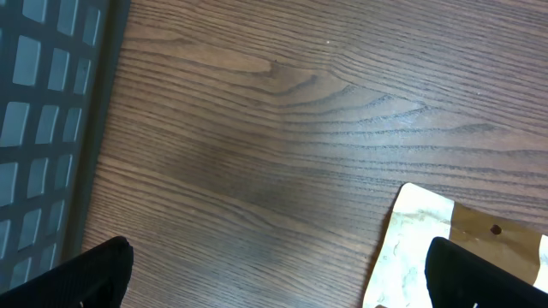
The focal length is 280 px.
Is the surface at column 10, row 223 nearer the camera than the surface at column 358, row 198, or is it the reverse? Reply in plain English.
Out of the surface at column 10, row 223 and the surface at column 358, row 198, closest to the camera is the surface at column 10, row 223.
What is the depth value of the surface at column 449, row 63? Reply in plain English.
The surface at column 449, row 63 lies at roughly 0.223 m from the camera.
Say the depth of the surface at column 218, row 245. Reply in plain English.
From the look of it, the surface at column 218, row 245 is 0.253 m from the camera.
